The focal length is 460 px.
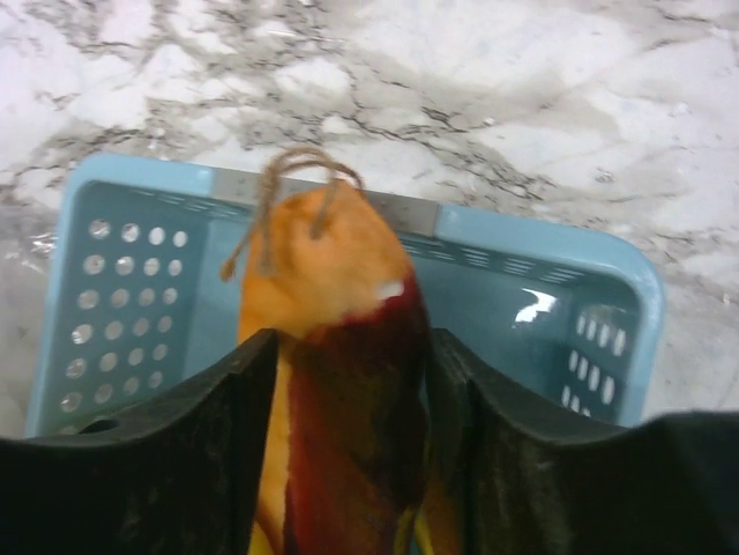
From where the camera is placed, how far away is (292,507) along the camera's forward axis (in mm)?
138

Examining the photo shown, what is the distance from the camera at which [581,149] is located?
0.666ft

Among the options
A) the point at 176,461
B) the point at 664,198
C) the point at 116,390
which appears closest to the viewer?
the point at 176,461

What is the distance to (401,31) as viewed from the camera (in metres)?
0.22

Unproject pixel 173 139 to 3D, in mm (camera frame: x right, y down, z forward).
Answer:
(-113, -80, 258)

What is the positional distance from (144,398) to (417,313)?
17.8 centimetres

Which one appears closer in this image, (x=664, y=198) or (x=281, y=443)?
(x=281, y=443)

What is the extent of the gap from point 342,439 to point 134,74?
0.822 feet

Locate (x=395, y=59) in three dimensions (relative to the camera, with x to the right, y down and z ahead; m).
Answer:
(0.012, -0.109, 0.225)

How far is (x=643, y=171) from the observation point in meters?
0.20

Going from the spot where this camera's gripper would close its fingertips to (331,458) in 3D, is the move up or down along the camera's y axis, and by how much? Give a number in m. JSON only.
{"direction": "down", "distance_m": 0.034}

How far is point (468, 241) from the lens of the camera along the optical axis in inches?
5.31

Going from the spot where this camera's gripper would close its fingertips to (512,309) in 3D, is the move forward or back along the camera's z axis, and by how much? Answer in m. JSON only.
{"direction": "forward", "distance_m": 0.062}

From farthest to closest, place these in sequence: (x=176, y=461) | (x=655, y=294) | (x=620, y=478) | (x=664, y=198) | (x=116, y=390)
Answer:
(x=116, y=390) > (x=664, y=198) > (x=655, y=294) > (x=176, y=461) > (x=620, y=478)

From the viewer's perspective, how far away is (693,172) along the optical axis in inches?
7.55

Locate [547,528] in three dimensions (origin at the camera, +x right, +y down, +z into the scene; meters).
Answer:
(0.023, 0.033, 0.059)

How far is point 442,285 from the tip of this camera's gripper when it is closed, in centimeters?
8.2

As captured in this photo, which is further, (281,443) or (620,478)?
(281,443)

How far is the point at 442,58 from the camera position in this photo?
0.22 m

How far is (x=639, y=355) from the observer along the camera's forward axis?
12.9 centimetres

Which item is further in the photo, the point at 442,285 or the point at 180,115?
the point at 180,115

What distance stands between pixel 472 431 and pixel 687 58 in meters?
0.20

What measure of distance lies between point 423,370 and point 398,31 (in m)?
0.17

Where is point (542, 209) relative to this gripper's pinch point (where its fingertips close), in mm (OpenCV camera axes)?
(85, -50, 58)

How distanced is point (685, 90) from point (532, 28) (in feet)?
0.23

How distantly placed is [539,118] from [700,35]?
0.233ft

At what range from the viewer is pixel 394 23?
0.23m
